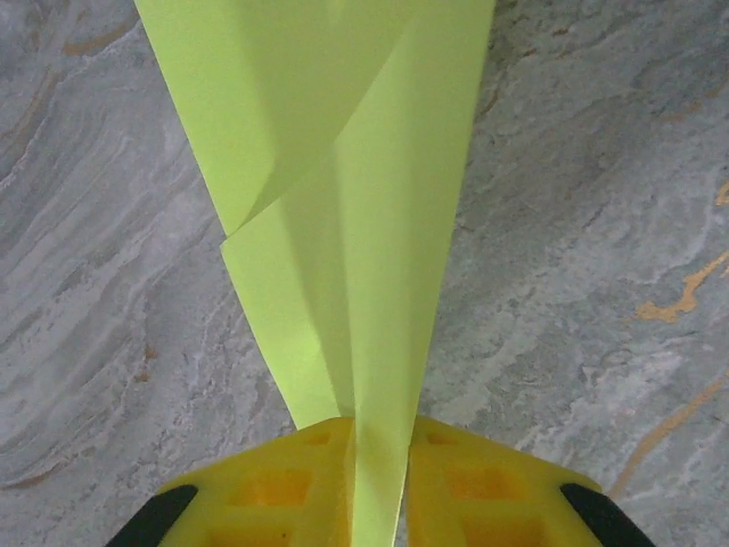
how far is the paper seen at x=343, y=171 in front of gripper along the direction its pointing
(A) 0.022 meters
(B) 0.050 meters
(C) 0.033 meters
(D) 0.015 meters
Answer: C
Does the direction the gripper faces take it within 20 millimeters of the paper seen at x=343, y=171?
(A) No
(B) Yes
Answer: A
